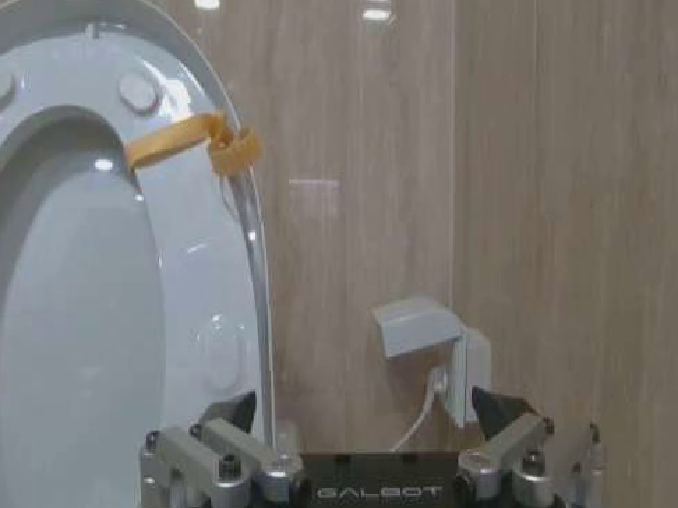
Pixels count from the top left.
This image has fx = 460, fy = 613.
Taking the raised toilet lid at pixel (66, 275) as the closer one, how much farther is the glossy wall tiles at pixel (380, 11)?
31.4 cm
